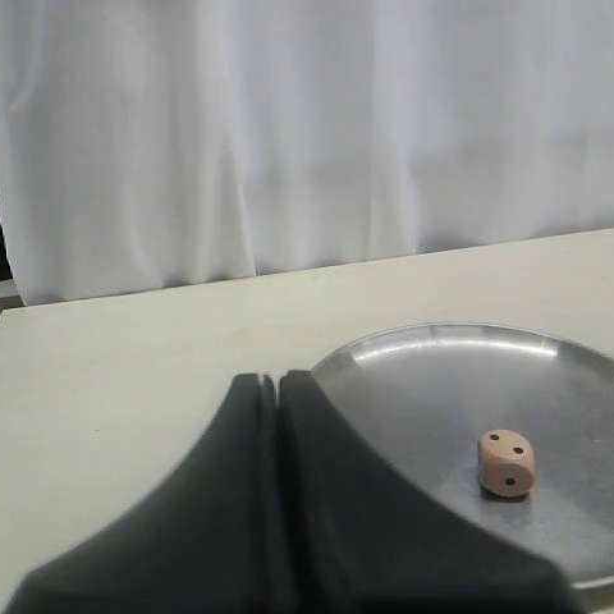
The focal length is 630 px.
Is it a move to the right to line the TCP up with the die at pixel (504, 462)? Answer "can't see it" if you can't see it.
yep
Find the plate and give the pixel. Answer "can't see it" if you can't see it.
(592, 384)
